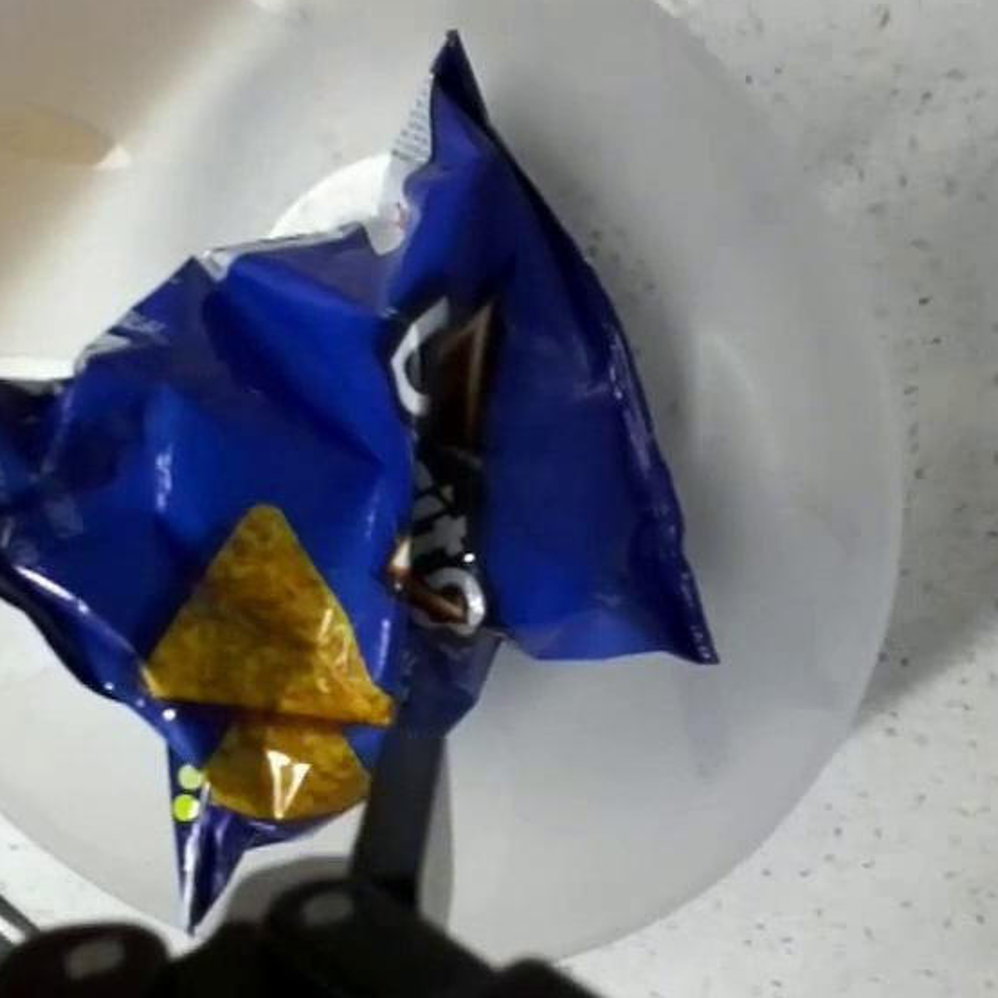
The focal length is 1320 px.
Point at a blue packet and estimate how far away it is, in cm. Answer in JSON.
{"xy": [332, 487], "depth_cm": 20.1}
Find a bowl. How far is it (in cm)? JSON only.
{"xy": [76, 136], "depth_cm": 26.5}
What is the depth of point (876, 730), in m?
0.318
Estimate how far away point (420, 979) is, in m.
0.103
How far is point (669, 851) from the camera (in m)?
0.253
